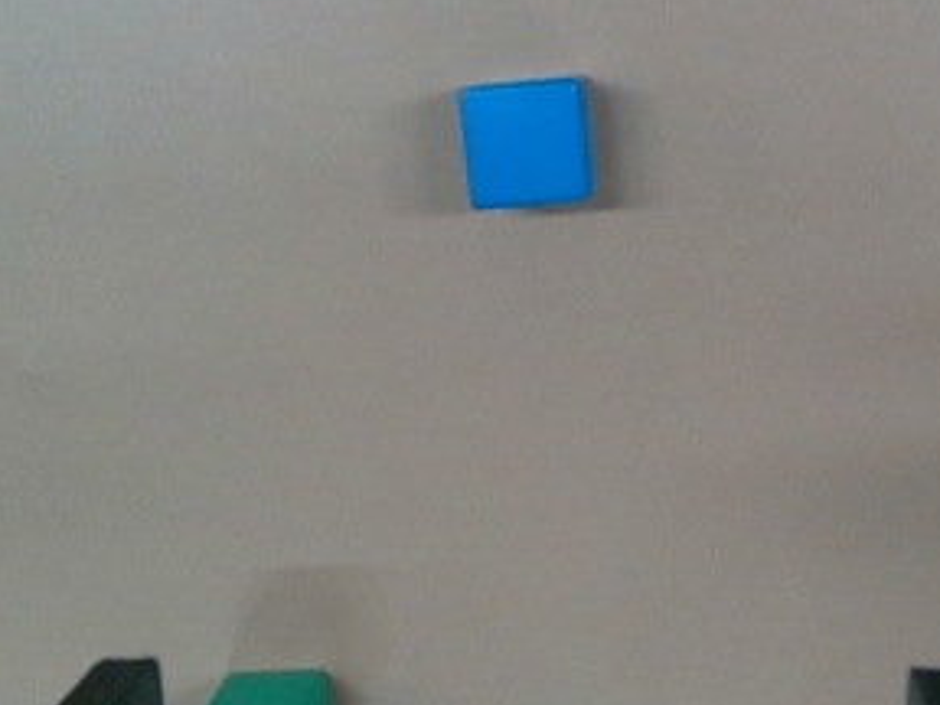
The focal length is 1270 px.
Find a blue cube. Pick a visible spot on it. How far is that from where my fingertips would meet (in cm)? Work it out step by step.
Where the fingertips would meet: at (548, 700), depth ~ 16.4 cm
Blue cube: at (527, 141), depth ~ 51.6 cm
Ahead = object depth - fingertip depth = 51.6 - 16.4 = 35.2 cm
Right of the fingertips ~ -3.2 cm
Down from the fingertips ~ -10.0 cm
Straight-line distance = sqrt(ahead**2 + right**2 + down**2) = sqrt(35.2**2 + (-3.2)**2 + (-10.0)**2) = 36.7 cm
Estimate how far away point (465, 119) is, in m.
0.514
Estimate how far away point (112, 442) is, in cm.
59.1
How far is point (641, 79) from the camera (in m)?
0.559
